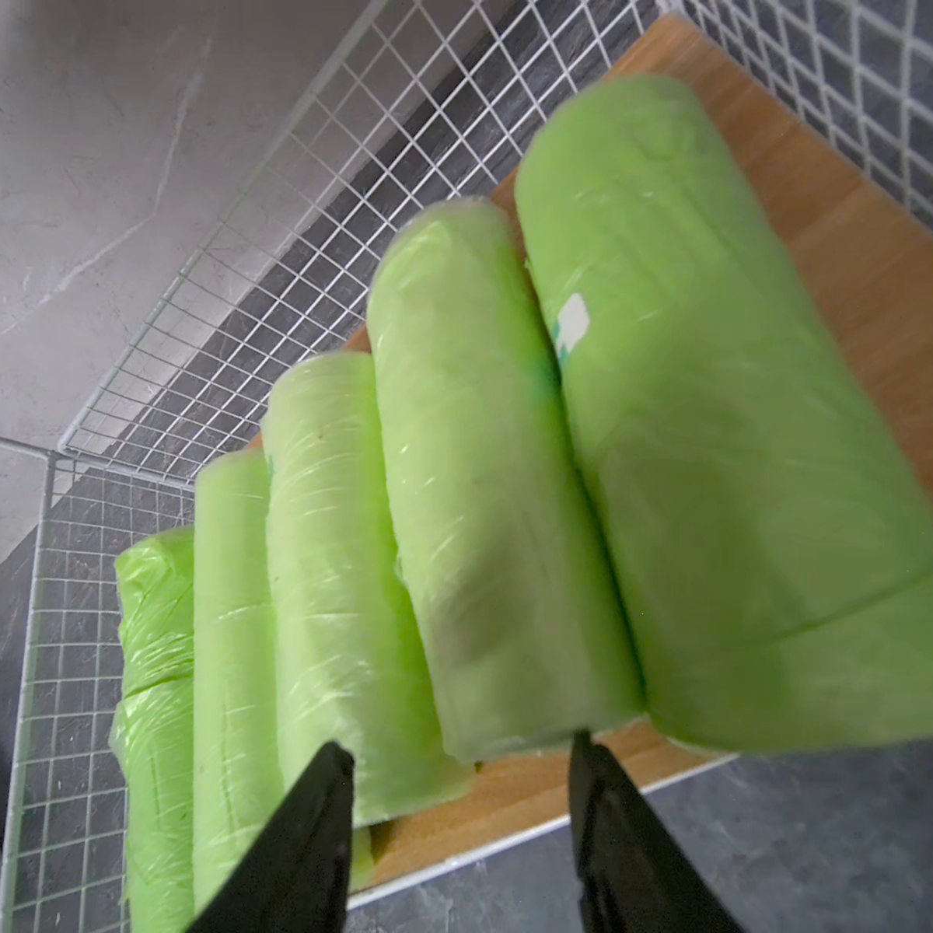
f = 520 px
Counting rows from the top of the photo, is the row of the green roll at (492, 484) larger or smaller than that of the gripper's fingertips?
smaller
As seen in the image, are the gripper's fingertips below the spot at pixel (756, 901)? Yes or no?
no
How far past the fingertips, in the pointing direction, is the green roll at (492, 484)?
approximately 1.4 in
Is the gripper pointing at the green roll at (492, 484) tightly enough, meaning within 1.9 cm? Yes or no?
no
